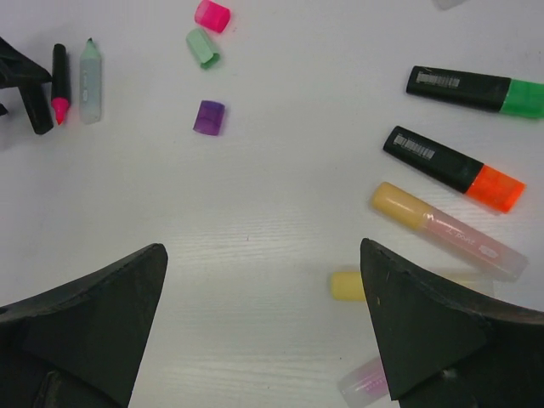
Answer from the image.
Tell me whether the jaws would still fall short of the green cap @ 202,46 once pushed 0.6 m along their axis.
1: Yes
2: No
2
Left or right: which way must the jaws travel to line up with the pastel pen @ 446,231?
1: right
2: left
1
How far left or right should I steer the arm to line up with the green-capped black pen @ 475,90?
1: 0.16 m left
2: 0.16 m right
2
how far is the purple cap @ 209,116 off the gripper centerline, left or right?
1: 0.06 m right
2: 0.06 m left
2
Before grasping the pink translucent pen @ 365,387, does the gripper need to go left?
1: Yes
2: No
2
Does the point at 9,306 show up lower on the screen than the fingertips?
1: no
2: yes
2
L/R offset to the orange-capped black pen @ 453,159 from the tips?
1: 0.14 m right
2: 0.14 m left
1
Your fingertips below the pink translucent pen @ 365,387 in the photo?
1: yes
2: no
2
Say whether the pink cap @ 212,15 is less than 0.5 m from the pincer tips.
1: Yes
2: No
1
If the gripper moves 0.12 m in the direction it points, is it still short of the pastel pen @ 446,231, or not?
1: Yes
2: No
2
